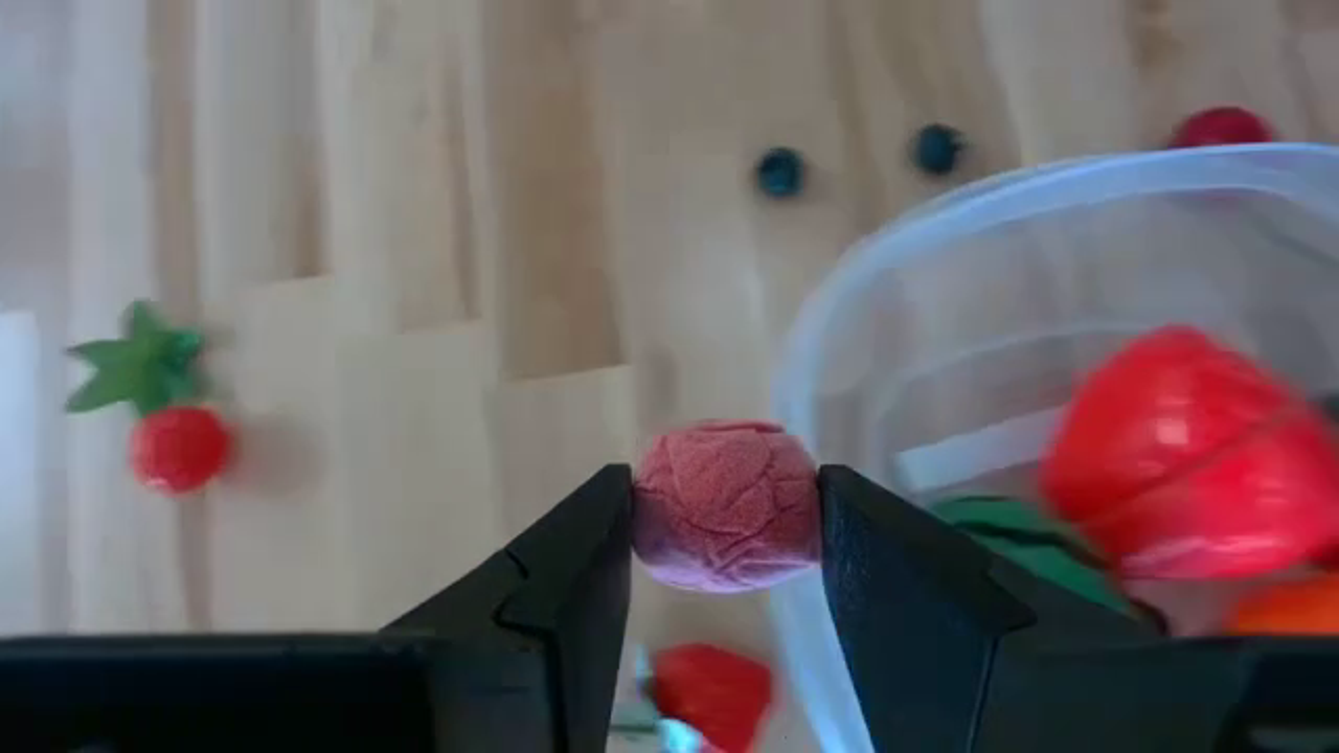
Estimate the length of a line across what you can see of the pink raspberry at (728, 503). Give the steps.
Real span ≈ 2.7 cm
Endpoints: (728, 421), (728, 592)
Span in the image = 592 - 421 = 171 px
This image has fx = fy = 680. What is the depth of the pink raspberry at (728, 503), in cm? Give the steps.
Distance = focal length · real span / span in the image = 680 · 2.7 / 171 = 10.7 cm
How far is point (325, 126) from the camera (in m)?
0.223
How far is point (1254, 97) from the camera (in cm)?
20.3
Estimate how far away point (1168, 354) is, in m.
0.147
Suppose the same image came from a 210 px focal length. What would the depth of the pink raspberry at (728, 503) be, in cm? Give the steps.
Distance = focal length · real span / span in the image = 210 · 2.7 / 171 = 3.3 cm
